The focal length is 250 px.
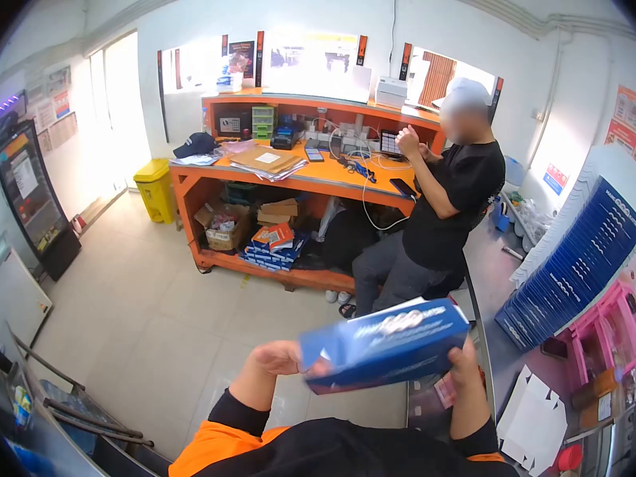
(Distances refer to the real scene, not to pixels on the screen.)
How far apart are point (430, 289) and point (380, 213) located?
38.57 inches

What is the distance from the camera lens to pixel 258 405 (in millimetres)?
314

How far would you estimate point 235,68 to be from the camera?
1.194 meters

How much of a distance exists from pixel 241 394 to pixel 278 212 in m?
1.590

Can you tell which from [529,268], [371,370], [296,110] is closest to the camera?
[371,370]

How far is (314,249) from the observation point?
190.7 cm

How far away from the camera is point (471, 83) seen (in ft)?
2.161

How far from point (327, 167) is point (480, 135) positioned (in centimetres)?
75.4

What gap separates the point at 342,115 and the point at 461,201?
1.108 meters

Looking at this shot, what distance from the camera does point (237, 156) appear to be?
3.897ft

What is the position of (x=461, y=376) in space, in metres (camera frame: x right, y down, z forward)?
(0.216, 0.209, 0.279)

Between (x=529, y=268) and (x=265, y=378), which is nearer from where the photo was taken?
(x=265, y=378)

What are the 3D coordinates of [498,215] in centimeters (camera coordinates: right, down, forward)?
(93.1, -12.4, 100.8)

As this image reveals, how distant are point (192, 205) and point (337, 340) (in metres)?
1.571

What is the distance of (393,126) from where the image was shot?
1307mm

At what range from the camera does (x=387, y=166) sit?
1.254 meters

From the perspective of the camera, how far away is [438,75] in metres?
2.061

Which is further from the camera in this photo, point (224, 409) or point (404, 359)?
point (224, 409)

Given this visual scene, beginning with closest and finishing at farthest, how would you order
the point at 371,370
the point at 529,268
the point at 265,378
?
the point at 371,370 < the point at 265,378 < the point at 529,268

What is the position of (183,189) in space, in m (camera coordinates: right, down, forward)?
(-0.850, -0.310, 1.353)

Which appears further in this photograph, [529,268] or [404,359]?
[529,268]

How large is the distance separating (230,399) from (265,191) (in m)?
1.741

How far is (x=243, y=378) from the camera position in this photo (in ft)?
1.021
